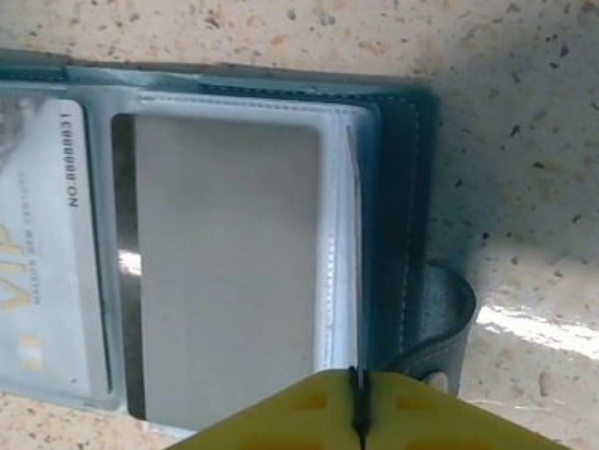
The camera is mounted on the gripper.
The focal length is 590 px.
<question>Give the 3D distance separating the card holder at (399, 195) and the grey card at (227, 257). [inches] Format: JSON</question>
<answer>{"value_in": 1.8}</answer>
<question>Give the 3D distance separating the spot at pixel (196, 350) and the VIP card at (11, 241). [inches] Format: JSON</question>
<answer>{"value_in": 2.4}</answer>
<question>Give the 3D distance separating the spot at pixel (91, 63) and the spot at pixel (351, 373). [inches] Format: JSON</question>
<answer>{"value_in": 4.5}</answer>
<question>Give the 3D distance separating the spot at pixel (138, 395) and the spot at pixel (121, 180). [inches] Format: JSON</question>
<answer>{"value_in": 2.5}</answer>
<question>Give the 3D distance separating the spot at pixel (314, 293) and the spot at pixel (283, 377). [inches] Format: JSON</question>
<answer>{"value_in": 1.0}</answer>
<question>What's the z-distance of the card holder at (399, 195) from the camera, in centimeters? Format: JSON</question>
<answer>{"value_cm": 12.9}</answer>
